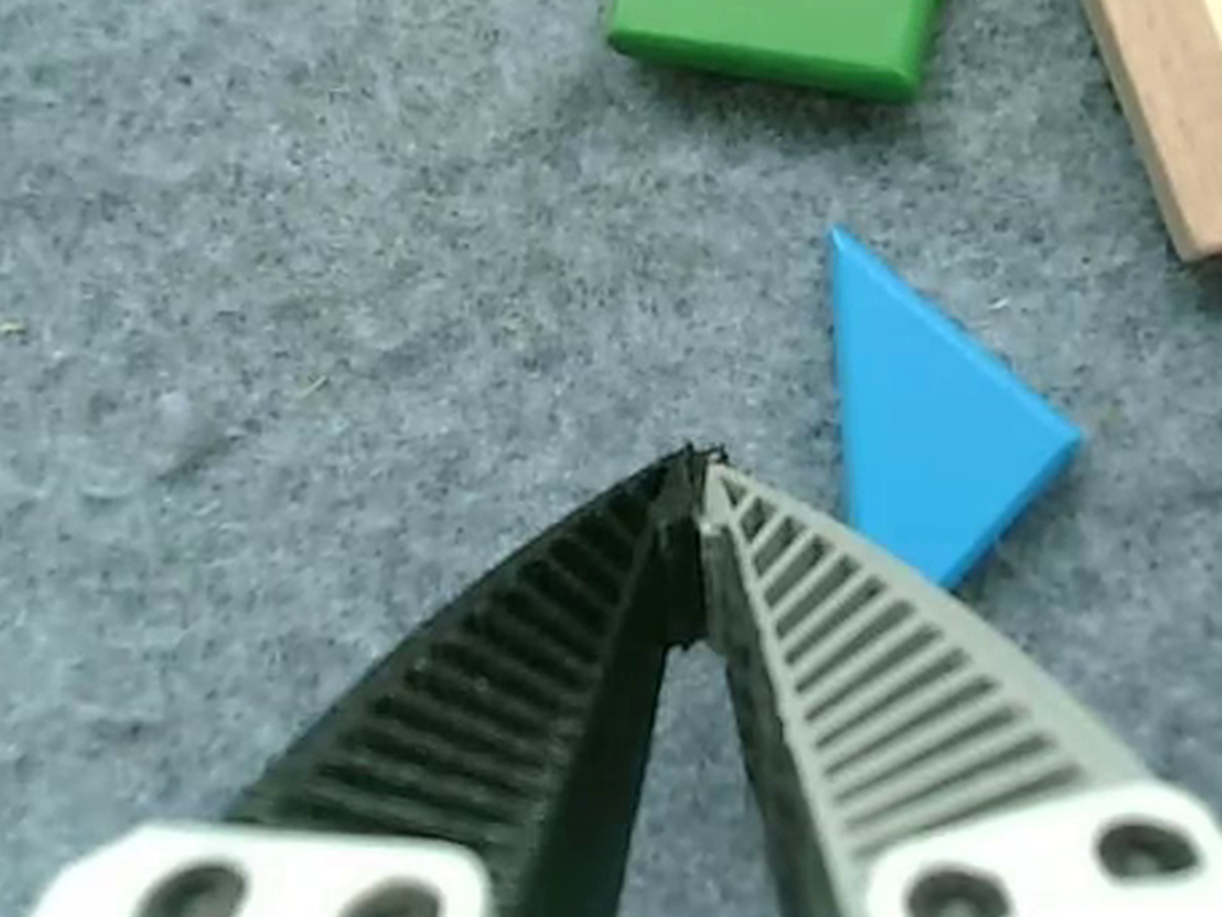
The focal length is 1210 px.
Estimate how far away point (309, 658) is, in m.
0.145
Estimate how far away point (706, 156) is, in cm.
14.2
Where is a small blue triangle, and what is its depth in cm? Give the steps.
Position in the image: (952, 443)
Edges: (844, 471), (962, 332)
Size in pixels = √((962 − 844)² + (471 − 332)²) = 182 px
Physical size ≈ 1.9 cm
Distance = focal length × physical size / size in pixels = 1210 × 1.9 / 182 = 12.6 cm
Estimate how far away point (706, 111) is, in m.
0.142
